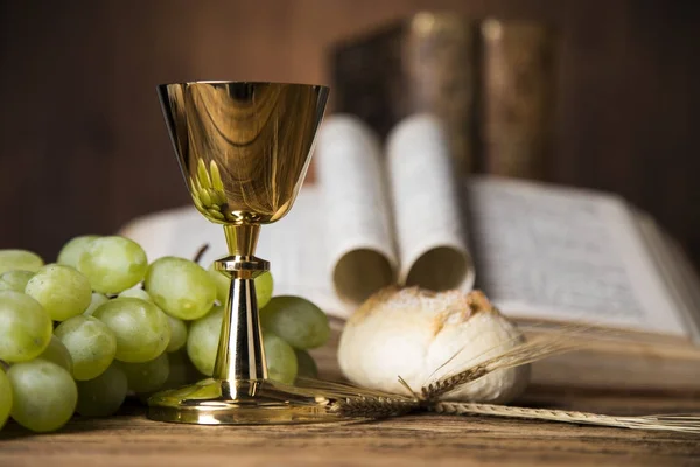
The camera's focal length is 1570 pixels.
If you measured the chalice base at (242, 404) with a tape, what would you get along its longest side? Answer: 7.8 cm
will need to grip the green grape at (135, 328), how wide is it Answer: 2.7 cm
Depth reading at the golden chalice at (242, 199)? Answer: 63.3 cm
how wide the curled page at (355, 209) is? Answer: 4.1 cm
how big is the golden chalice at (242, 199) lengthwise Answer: 13.6 cm
